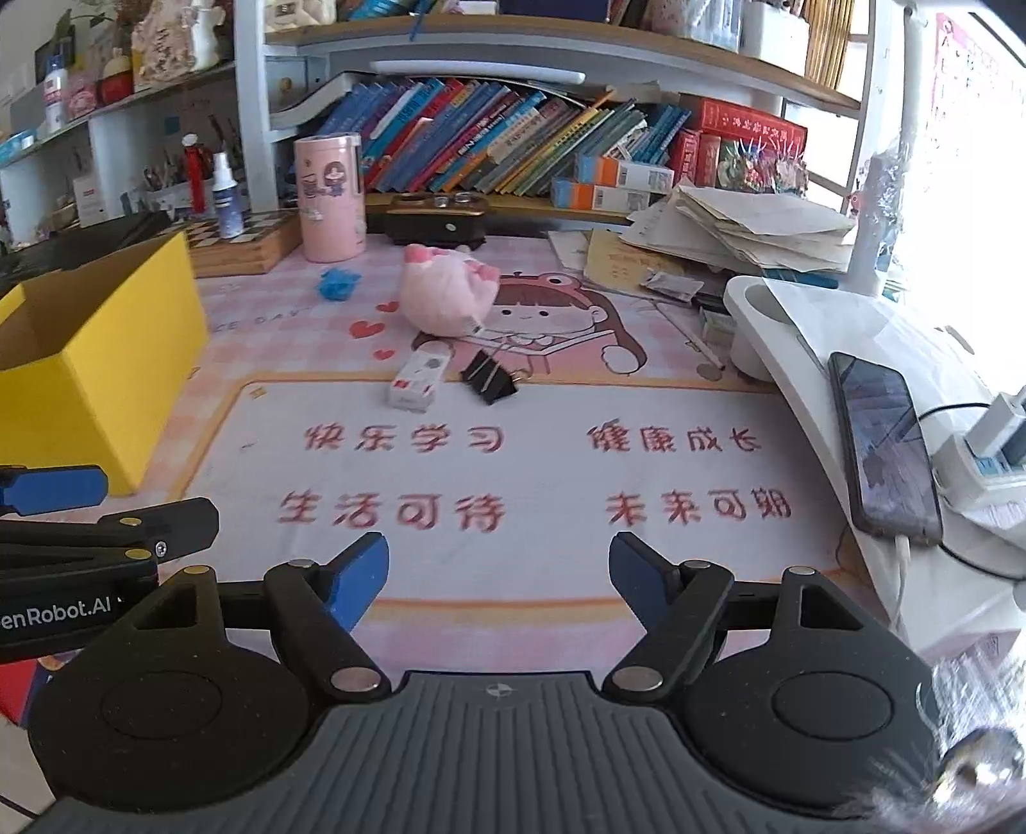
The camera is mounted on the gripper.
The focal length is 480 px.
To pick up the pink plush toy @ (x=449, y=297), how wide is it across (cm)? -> Approx. 8.2 centimeters
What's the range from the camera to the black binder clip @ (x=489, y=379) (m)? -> Approx. 0.354 meters
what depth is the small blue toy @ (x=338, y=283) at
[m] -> Approx. 0.466 meters
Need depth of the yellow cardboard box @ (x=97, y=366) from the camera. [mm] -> Approx. 223 millimeters
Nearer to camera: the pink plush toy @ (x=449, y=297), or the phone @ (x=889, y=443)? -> The phone
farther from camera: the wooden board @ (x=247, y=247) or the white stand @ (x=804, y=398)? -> The wooden board
